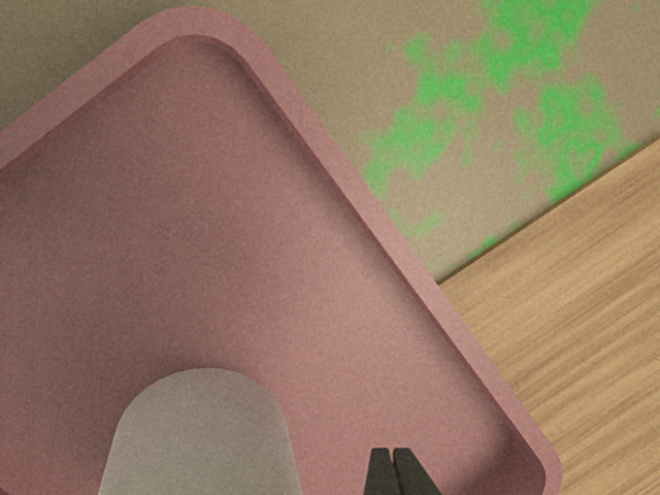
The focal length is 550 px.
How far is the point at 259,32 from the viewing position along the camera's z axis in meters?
0.132

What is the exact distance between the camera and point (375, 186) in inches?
5.85

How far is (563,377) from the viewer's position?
0.576ft

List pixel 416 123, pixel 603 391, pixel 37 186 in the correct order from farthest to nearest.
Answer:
pixel 603 391 → pixel 416 123 → pixel 37 186

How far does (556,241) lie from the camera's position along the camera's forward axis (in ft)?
0.530

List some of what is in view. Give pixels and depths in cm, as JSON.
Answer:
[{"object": "tray", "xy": [227, 273], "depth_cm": 14.1}]

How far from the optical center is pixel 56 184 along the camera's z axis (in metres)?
0.127

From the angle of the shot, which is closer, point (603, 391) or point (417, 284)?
point (417, 284)

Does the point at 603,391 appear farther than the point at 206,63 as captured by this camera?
Yes

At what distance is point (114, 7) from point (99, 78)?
29mm

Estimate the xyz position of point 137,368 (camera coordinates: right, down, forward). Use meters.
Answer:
(-0.050, 0.031, 0.143)

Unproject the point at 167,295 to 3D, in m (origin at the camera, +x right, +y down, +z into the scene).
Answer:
(-0.041, 0.012, 0.139)

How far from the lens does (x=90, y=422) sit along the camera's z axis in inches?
5.67

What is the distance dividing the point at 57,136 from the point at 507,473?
0.523ft

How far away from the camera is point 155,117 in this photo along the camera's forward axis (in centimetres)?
12.7

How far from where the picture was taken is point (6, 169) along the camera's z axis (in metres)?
0.114

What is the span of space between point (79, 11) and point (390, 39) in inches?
2.88

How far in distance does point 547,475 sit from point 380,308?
6.8 centimetres
